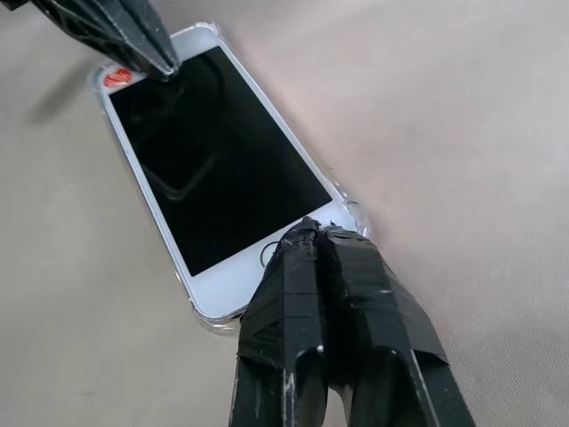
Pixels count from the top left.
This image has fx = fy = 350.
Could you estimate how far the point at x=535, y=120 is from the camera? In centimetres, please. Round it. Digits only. 12
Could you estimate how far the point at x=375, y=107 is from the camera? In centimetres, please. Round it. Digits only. 13
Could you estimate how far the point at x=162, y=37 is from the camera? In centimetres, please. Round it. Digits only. 14
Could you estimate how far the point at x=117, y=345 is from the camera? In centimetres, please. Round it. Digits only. 11
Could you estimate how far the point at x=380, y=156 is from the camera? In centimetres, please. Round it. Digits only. 12
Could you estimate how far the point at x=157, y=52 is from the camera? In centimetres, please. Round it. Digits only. 14
